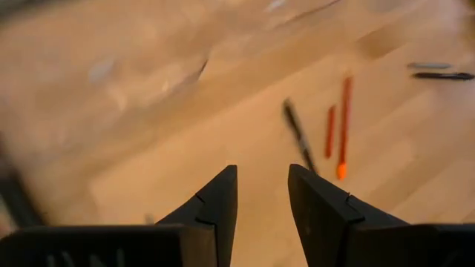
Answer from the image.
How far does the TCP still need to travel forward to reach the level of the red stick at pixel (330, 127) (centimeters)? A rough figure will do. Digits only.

28

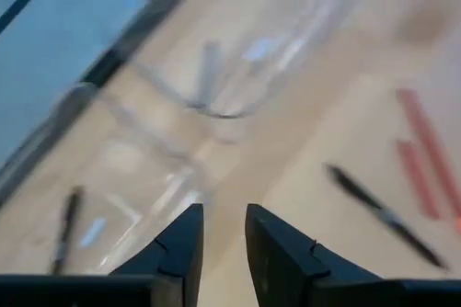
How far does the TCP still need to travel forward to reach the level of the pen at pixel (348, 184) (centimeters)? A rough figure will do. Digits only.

20

